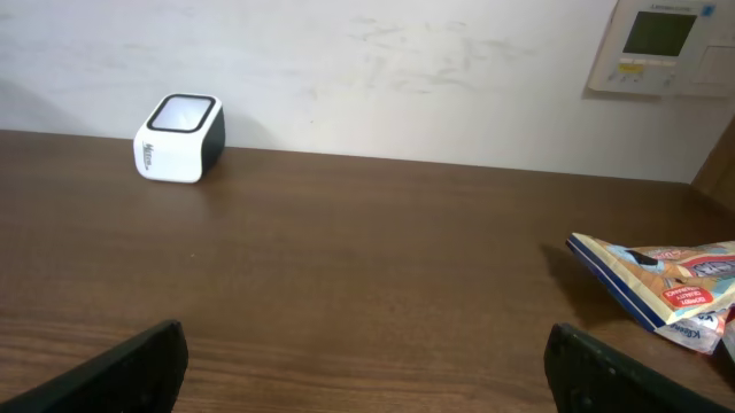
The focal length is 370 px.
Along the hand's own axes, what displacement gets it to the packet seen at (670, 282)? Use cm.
right: 22.9 cm, then down: 9.8 cm, then forward: 15.8 cm
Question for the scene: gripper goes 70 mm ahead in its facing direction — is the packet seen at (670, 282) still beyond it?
yes
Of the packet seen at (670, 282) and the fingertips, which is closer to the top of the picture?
the packet seen at (670, 282)
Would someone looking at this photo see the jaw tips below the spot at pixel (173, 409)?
no
